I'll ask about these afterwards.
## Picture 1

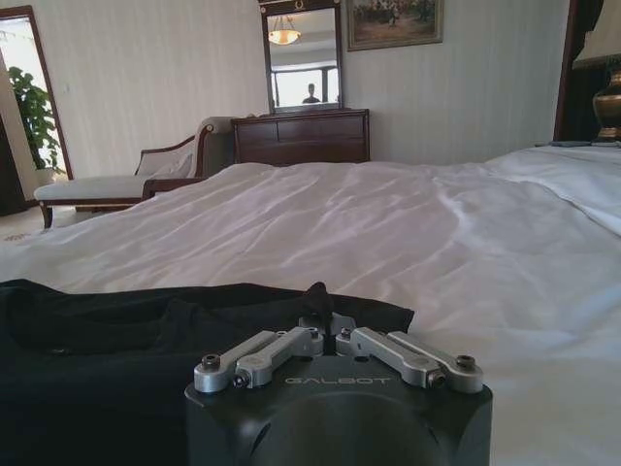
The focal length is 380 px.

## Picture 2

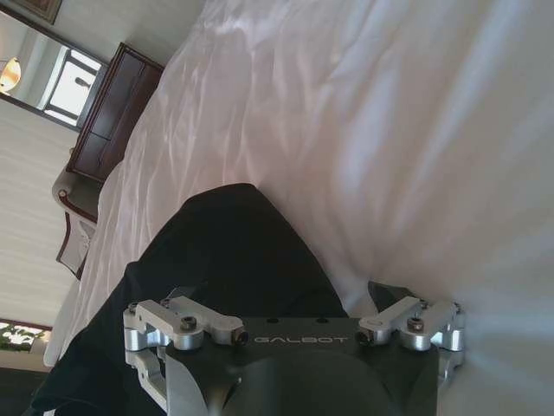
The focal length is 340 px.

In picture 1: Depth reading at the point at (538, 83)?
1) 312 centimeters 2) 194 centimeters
1) 312 centimeters
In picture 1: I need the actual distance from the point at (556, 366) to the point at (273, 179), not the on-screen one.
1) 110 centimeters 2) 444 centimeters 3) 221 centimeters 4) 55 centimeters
1) 110 centimeters
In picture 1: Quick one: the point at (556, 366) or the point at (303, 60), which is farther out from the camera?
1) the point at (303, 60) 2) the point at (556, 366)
1) the point at (303, 60)
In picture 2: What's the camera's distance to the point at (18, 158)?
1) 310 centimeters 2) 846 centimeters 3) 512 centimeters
1) 310 centimeters
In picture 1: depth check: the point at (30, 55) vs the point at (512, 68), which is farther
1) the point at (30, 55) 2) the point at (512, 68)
1) the point at (30, 55)
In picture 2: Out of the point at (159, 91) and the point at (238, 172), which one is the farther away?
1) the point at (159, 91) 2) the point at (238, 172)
1) the point at (159, 91)
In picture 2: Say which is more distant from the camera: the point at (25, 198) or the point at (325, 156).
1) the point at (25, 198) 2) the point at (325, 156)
1) the point at (25, 198)
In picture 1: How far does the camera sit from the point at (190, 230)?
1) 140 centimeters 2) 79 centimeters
2) 79 centimeters
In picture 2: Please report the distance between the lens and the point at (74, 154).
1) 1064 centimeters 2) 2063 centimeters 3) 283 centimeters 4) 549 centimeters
3) 283 centimeters
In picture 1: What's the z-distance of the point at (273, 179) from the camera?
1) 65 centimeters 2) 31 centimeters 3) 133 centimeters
3) 133 centimeters
